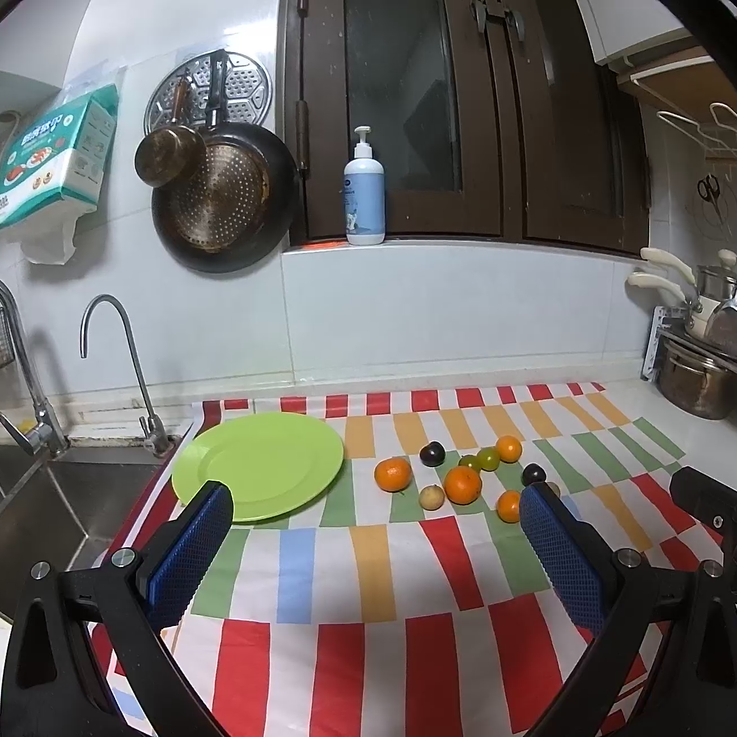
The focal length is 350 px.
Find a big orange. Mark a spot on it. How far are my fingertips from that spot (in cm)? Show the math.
Where the fingertips would meet: pixel (374, 475), depth ≈ 13.1 cm
Big orange: pixel (463, 482), depth ≈ 33.8 cm
Forward = object depth − fingertip depth = 33.8 − 13.1 = 20.7 cm
Right of the fingertips ≈ 9.0 cm
Down from the fingertips ≈ 6.4 cm
Total distance = √(forward² + right² + down²) = √(20.7² + 9.0² + 6.4²) = 23.5 cm
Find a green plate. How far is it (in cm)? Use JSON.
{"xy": [274, 461], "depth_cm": 41.8}
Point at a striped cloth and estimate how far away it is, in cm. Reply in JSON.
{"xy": [365, 613], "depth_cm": 23.5}
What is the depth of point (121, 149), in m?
0.349
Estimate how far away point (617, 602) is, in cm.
4.9
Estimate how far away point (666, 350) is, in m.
0.513
